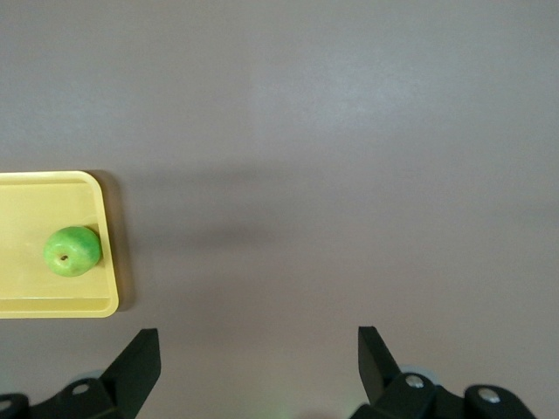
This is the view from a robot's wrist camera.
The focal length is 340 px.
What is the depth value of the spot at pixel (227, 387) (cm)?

66.5cm

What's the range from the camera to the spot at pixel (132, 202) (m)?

0.579m

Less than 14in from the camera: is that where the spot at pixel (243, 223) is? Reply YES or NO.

NO

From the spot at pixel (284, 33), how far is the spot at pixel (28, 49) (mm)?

402mm

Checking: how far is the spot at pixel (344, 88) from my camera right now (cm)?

51.9cm

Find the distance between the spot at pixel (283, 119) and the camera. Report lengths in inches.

21.0in

